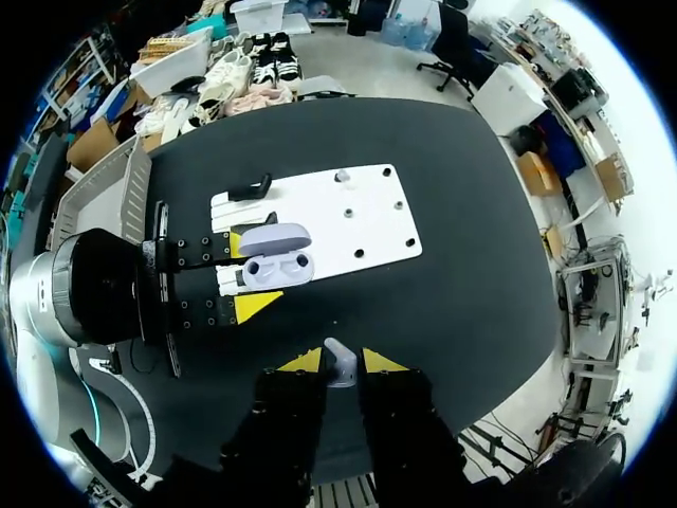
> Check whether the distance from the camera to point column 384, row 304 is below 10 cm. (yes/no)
No
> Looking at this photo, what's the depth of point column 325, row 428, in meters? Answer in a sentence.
In camera coordinates, point column 325, row 428 has a depth of 0.269 m.
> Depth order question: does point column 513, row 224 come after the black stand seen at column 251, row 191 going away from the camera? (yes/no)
Yes
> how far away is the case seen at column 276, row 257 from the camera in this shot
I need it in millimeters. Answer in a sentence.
The z-distance from the camera to the case seen at column 276, row 257 is 144 mm.
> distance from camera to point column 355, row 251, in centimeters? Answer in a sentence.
In this image, the depth of point column 355, row 251 is roughly 29.9 cm.
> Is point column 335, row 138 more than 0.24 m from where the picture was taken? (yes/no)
Yes
